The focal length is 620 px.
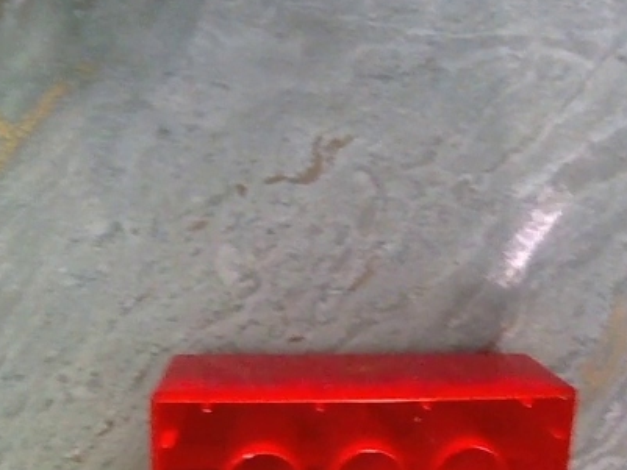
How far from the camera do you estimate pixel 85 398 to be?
0.11m

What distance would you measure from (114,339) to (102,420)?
1.5 cm

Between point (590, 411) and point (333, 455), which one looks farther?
point (590, 411)

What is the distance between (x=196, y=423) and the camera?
93 millimetres

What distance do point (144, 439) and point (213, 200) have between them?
45 millimetres

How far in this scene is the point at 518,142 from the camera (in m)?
0.11

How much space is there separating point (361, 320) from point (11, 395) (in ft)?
0.20

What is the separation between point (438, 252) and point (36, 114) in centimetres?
7.1

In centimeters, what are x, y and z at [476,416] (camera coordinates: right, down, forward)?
(2.6, 2.9, 9.6)

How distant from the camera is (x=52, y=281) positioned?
106mm

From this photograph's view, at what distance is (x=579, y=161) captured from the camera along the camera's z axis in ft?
0.36

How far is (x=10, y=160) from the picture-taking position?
10.4cm

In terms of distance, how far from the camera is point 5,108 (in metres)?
0.10

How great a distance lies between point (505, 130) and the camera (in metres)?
0.11

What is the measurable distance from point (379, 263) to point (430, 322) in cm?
1.5

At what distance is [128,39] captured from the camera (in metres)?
0.10

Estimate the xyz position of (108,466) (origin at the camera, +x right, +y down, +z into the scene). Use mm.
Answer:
(-37, 42, 110)

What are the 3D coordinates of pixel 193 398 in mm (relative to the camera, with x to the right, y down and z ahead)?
(-18, 24, 91)

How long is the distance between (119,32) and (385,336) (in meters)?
0.07
